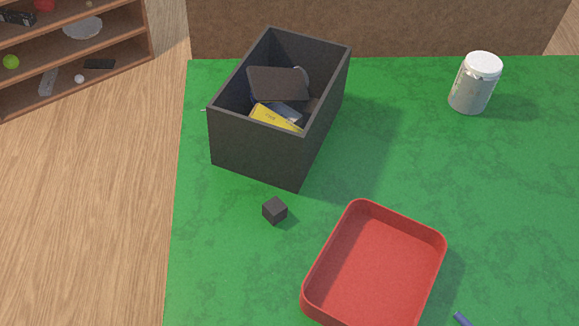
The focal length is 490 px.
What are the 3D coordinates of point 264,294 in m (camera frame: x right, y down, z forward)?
(-0.044, 0.233, 0.874)

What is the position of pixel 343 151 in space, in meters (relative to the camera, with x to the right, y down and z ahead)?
(0.120, -0.026, 1.109)

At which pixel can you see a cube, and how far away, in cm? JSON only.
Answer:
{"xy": [274, 210], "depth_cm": 95.0}

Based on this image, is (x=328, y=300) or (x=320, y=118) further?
(x=320, y=118)

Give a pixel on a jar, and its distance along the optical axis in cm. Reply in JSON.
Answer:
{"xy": [475, 83], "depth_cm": 113.1}

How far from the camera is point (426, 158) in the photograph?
1.109 m

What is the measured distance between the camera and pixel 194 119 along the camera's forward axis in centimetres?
114.7

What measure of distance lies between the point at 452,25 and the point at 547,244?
2.501 feet

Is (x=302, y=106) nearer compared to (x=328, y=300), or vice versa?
(x=328, y=300)

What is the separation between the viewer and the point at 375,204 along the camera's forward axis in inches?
37.79

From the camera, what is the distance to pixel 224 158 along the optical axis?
1.029 meters

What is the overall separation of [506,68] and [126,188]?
1.397 m

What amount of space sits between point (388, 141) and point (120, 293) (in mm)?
1062

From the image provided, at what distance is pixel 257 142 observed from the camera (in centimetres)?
95.0

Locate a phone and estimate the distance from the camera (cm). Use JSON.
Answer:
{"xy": [277, 84], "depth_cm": 98.1}

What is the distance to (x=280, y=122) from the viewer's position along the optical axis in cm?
102.4

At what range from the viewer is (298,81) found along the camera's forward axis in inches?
40.34

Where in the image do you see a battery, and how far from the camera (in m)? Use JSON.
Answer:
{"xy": [467, 325], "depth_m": 0.849}

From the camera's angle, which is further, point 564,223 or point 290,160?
point 564,223

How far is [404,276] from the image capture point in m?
0.912

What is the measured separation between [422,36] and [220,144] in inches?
32.39
